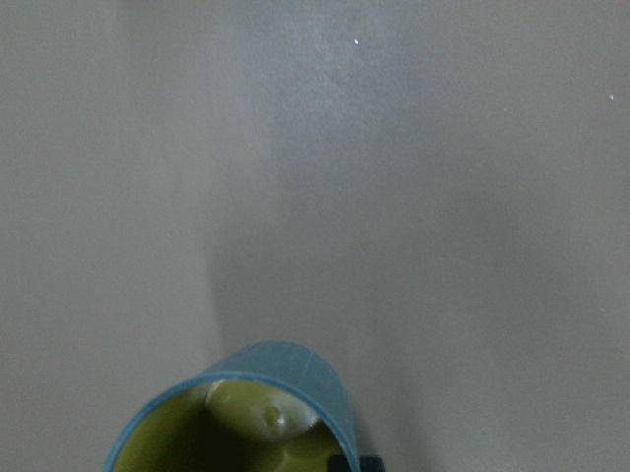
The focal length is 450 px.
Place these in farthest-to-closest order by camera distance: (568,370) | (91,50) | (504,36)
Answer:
(91,50) → (504,36) → (568,370)

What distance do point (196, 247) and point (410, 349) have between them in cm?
15.6

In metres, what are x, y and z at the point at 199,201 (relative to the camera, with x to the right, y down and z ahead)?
(-0.081, -0.023, 0.315)

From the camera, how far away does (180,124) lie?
32.4cm

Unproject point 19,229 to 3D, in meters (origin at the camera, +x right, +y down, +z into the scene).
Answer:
(-0.217, -0.004, 0.332)

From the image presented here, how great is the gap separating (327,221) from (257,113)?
9.2 centimetres

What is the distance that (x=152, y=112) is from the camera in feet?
1.077

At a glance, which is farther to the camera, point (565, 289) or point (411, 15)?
point (411, 15)

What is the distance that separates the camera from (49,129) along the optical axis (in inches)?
13.34

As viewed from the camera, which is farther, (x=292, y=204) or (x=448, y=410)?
(x=292, y=204)

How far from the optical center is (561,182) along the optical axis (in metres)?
0.282

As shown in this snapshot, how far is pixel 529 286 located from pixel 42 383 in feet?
1.077

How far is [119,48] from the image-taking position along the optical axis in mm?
339

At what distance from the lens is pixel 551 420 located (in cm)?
26.5

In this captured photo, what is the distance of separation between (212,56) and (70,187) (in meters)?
0.140

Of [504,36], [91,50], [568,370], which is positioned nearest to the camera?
[568,370]

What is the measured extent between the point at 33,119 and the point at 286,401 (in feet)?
0.921

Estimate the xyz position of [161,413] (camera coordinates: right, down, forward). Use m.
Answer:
(-0.067, 0.078, 0.197)

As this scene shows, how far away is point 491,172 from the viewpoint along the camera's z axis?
0.289 meters

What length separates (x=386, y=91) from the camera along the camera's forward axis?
30.6 cm

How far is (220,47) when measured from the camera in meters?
0.327

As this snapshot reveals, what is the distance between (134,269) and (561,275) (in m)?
0.277

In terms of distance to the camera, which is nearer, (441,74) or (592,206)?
(592,206)
